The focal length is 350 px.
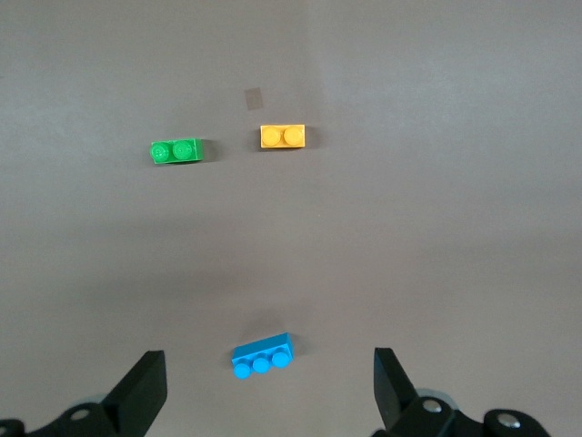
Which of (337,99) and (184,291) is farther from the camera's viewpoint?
(184,291)

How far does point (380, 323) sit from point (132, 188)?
1.497 feet

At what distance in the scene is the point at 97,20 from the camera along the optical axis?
498 millimetres

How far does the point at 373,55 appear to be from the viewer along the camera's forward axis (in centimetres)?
50.8

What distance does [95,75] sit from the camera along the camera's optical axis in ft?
1.681

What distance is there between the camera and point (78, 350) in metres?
0.597

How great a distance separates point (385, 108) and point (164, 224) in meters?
0.383

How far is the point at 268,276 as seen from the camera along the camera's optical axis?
573 mm

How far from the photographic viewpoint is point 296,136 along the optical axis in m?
0.490

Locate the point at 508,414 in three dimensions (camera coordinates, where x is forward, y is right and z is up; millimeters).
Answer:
(97, 60, -53)

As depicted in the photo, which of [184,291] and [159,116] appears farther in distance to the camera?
[184,291]

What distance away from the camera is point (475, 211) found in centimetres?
55.2

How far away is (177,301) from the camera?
58.1 cm

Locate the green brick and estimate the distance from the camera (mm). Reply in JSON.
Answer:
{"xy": [175, 150], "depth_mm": 492}

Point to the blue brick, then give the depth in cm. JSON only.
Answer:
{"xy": [263, 356], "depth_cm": 56.4}

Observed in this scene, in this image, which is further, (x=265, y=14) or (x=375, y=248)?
(x=375, y=248)

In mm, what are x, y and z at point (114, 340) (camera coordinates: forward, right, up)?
(593, -305, -199)

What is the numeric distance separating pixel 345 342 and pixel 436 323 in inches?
6.20

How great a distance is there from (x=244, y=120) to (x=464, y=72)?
13.04 inches
